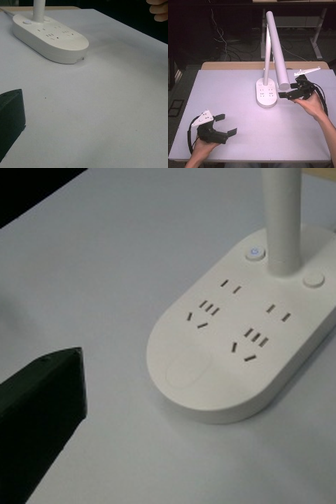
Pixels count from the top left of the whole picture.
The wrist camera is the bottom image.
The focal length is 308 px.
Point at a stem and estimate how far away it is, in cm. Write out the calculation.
Location: (283, 213)
Edge pixels: (265, 220), (299, 220)
Apparent size = 299 − 265 = 34 px
True size ≈ 2.1 cm
Distance from the camera = focal length × true size / apparent size = 308 × 2.1 / 34 = 19.0 cm
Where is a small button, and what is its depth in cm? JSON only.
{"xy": [253, 253], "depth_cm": 24.3}
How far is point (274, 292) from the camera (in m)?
0.22
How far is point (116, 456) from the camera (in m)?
0.22
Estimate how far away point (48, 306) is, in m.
0.32
